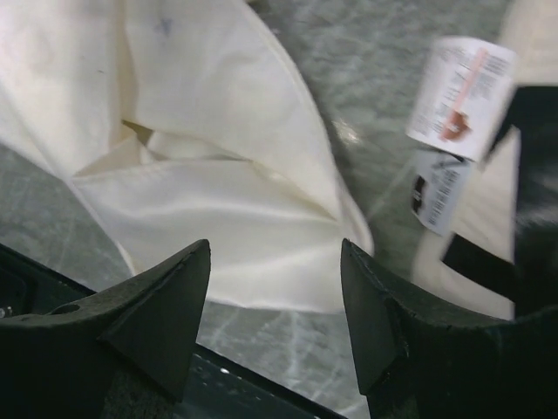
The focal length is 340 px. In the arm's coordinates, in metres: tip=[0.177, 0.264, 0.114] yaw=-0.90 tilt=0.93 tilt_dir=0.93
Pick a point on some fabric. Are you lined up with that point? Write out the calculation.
Fabric: pixel (169, 109)
Going straight down, the gripper lands at: (319, 236)
Offset right in the image ≈ -0.115 m
Offset up in the image ≈ 0.094 m
Image right, in the arm's axes = (cos(yaw), sin(yaw)) = (cos(-0.90), sin(-0.90)) = (0.622, -0.783)
Image up, in the arm's axes = (-sin(yaw), cos(yaw)) = (0.783, 0.622)
Move = offset right × image right + offset up × image up = -0.115 × (0.622, -0.783) + 0.094 × (0.783, 0.622) = (0.002, 0.149) m
Goal = tip + move = (0.177, 0.264) + (0.002, 0.149) = (0.179, 0.413) m
Length of the move = √(0.002² + 0.149²) = 0.149 m
Lined up (within 0.02 m)? 0.149 ≥ 0.02, so no
